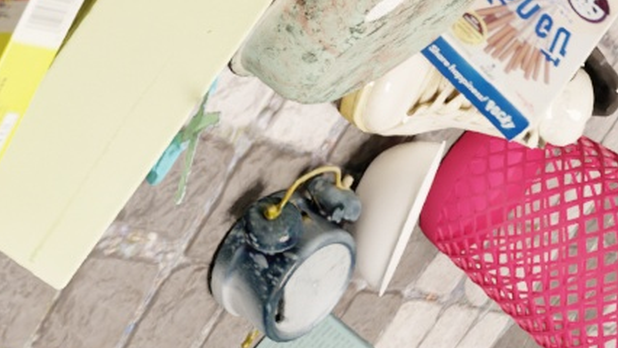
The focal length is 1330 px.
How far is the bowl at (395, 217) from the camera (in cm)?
87.6
